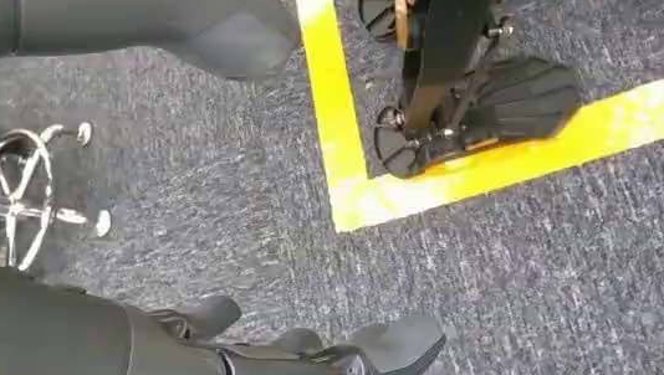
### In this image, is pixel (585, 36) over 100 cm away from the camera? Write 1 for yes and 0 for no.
0

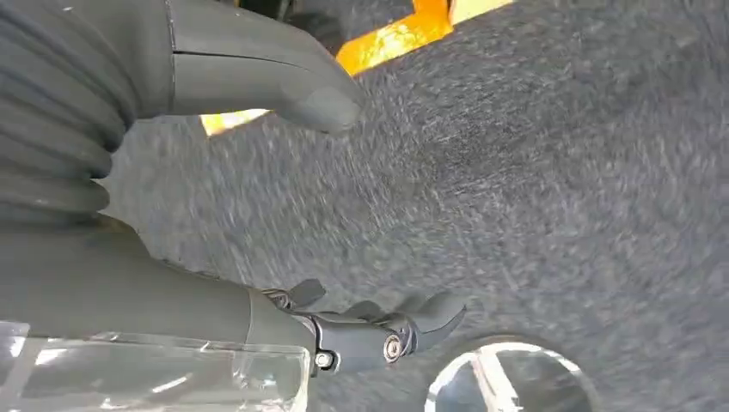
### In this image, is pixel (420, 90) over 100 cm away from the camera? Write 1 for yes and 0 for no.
0

